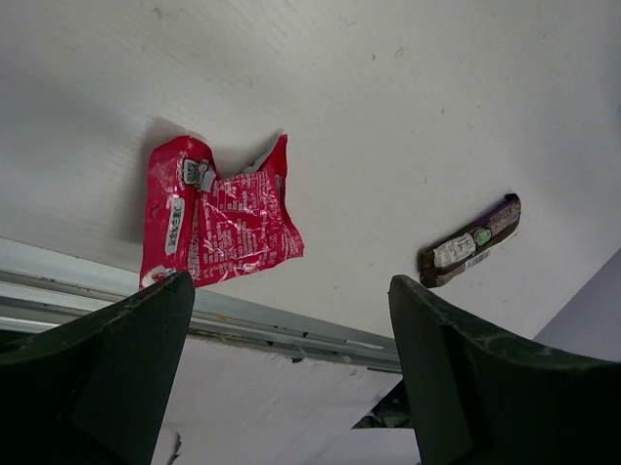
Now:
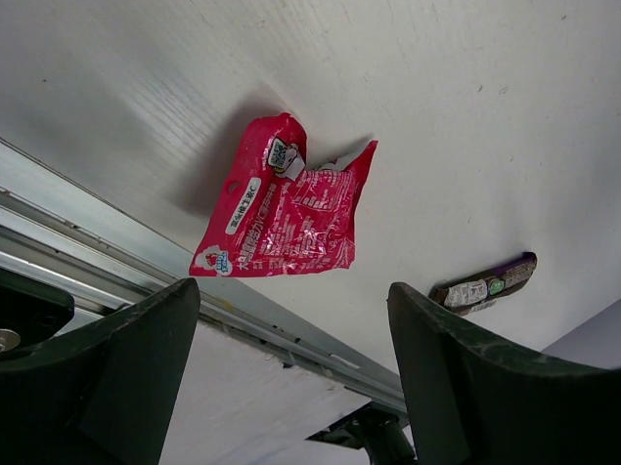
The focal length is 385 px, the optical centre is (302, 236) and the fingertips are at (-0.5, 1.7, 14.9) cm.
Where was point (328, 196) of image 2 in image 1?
[249, 197]
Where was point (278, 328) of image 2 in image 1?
[279, 327]
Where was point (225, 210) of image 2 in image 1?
[156, 233]
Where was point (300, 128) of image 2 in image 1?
[203, 144]
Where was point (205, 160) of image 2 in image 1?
[131, 194]
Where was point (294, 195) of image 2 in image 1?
[217, 204]
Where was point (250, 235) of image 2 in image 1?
[191, 249]
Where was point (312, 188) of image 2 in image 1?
[230, 193]
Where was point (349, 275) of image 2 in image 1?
[316, 261]
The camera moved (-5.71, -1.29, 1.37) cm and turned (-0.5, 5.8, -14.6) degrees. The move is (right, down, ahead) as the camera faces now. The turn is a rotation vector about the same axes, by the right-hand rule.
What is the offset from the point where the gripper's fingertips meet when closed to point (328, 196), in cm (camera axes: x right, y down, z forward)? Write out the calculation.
In image 1: (249, 197)
Lens distortion: small
Corrected for the turn = (249, 197) rotated by (0.5, -5.8, 14.6) degrees = (221, 176)
Parallax in x = 221 − 328 = -107 px
Pixels from centre = 221 − 302 = -81 px
Depth = (focal length × move right − pixels from centre × move ahead) / parallax = (385 × (-5.71) − (-81) × 1.37) / (-107) = (-2198.35 − (-110.97)) / (-107) = -2087.38 / (-107) = 19.5 cm
Right of the camera = (x − centre x) × depth / focal length = (328 − 302) × 19.5 / 385 = 1.3 cm
Down from the camera = (y − centre y) × depth / focal length = (196 − 236) × 19.5 / 385 = -2.0 cm
Offset = (right, down, depth) − fingertips = (1.3, -2.0, 19.5) − (-0.5, 1.7, 14.9) = (1.8, -3.7, 4.6) cm
Between the fingers? no
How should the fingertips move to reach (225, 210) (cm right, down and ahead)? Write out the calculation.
In image 1: (156, 233)
Lens distortion: small
Corrected for the turn = (156, 233) rotated by (0.5, -5.8, 14.6) degrees = (116, 186)
Parallax in x = 116 − 225 = -109 px
Pixels from centre = 116 − 302 = -186 px
Depth = (focal length × move right − pixels from centre × move ahead) / parallax = (385 × (-5.71) − (-186) × 1.37) / (-109) = (-2198.35 − (-254.82)) / (-109) = -1943.53 / (-109) = 17.8 cm
Right of the camera = (x − centre x) × depth / focal length = (225 − 302) × 17.8 / 385 = -3.6 cm
Down from the camera = (y − centre y) × depth / focal length = (210 − 236) × 17.8 / 385 = -1.2 cm
Offset = (right, down, depth) − fingertips = (-3.6, -1.2, 17.8) − (-0.5, 1.7, 14.9) = (-3.1, -2.9, 2.9) cm
Between the fingers? no
